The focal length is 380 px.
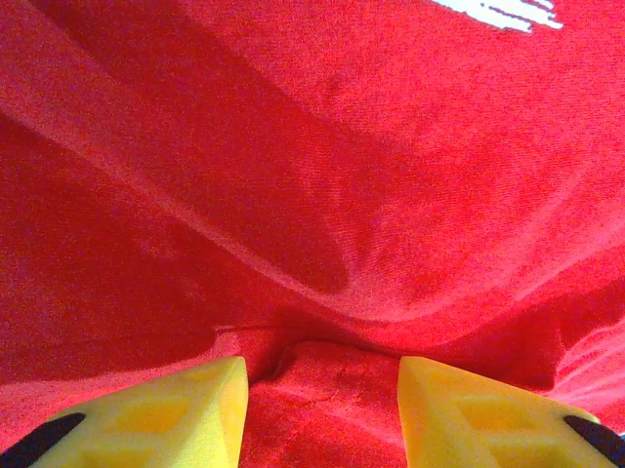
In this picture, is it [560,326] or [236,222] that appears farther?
[560,326]

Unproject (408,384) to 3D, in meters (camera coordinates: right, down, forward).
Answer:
(0.020, 0.033, 0.083)

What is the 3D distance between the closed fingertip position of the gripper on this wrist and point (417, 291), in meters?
0.033

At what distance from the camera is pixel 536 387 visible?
13.3 cm

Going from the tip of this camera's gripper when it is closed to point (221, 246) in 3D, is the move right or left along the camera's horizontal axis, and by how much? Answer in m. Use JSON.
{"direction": "left", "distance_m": 0.024}

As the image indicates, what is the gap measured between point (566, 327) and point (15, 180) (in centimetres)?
17.1

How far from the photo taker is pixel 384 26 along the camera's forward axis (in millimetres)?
74

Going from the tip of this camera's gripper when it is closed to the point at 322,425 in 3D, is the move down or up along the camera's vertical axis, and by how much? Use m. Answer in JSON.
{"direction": "down", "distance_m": 0.024}

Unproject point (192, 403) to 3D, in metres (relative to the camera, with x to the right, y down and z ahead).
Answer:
(-0.022, 0.030, 0.068)

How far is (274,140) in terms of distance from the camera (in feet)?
0.262

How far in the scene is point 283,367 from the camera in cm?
10.5

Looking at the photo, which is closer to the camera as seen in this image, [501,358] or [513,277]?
[513,277]

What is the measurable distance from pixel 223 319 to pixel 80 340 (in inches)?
1.32

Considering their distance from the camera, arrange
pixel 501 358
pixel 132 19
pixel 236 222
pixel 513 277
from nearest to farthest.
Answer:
pixel 132 19
pixel 236 222
pixel 513 277
pixel 501 358

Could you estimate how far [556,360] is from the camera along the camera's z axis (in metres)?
0.134

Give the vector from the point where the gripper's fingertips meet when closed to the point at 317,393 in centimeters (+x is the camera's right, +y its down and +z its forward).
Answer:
(-0.1, 0.9, 1.2)

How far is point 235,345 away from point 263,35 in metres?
0.074

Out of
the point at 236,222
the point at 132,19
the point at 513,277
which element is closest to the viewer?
the point at 132,19

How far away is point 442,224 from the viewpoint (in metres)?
0.098

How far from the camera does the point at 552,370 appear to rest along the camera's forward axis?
0.437 ft

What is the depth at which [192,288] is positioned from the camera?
9.3 cm

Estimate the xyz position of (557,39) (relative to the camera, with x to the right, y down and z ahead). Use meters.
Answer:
(0.054, -0.044, 0.086)

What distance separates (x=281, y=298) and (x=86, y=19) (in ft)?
0.229

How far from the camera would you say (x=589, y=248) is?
0.398 ft

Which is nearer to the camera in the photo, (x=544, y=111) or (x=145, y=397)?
(x=145, y=397)

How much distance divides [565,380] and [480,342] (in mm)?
90

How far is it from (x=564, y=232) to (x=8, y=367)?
0.491ft
